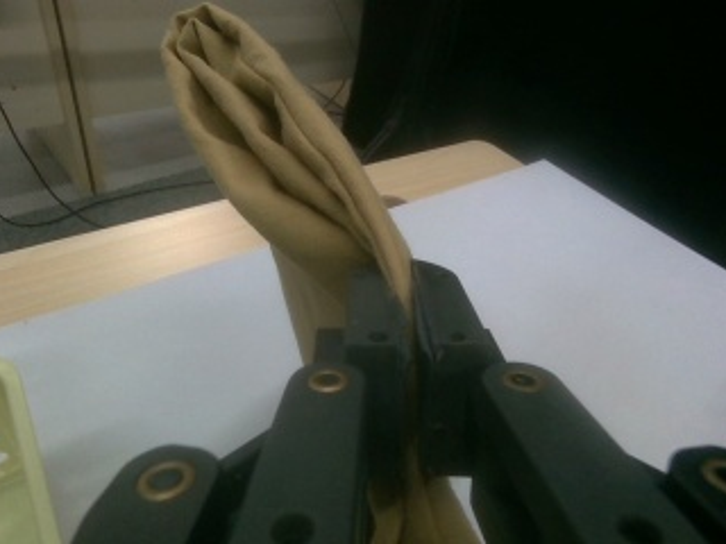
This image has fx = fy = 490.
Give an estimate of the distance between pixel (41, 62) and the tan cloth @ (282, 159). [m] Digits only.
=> 1.36
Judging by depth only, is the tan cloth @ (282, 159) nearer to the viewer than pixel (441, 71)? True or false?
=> true
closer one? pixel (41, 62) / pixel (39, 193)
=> pixel (41, 62)
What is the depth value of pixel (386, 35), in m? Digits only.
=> 1.48
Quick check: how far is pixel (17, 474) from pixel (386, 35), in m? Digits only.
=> 1.50
